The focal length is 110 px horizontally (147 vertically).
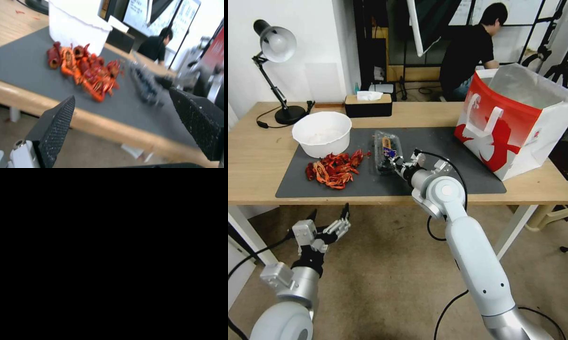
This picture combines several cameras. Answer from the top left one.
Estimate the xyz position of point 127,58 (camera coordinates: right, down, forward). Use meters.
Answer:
(0.090, -0.111, 0.627)

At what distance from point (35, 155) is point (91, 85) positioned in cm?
19.4

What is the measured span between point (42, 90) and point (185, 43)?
10.581 ft

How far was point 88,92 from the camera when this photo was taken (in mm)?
258

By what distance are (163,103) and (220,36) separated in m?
0.40

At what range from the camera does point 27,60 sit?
0.25 metres

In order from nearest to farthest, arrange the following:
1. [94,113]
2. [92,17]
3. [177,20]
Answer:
[94,113]
[92,17]
[177,20]

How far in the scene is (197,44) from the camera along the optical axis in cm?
268.7

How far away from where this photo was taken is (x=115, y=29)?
64.1cm

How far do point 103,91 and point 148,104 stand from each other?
0.511 ft

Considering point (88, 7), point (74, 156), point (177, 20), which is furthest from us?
point (177, 20)

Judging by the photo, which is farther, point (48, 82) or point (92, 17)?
point (92, 17)

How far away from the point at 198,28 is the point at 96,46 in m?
3.13

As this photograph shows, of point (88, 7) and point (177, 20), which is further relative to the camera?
point (177, 20)

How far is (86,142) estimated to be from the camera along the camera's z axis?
3.603 ft

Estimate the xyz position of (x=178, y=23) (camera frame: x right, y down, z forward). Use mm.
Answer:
(1466, -998, 2439)

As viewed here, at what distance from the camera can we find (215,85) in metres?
0.21

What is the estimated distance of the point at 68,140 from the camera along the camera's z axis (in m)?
1.04

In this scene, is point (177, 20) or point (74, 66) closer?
point (74, 66)

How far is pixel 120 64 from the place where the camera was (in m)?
0.49

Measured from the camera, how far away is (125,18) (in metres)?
2.40

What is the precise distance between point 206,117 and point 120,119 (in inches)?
6.97

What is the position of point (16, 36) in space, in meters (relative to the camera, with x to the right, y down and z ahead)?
(-0.262, -0.100, 0.307)
